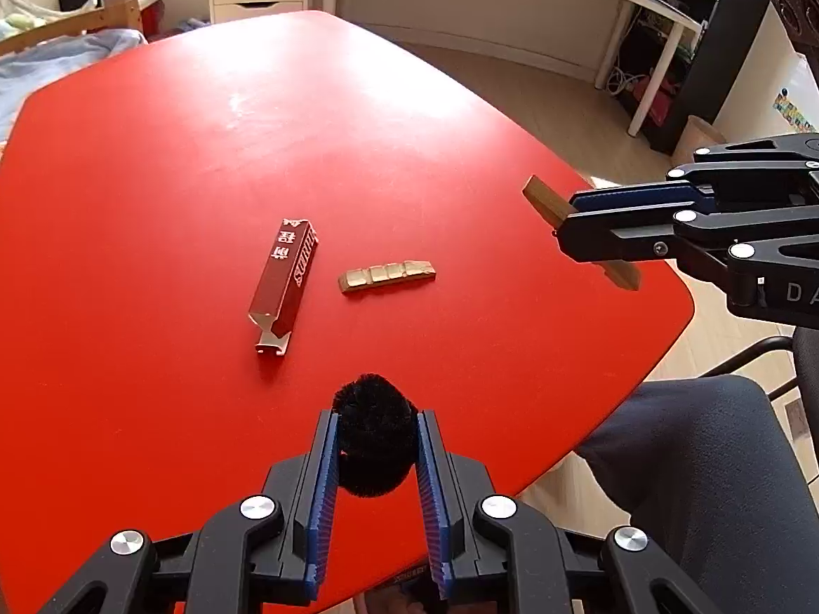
1. Let me know whether the black fuzzy pom-pom exceeds 2 inches in width. Reply YES or NO.
NO.
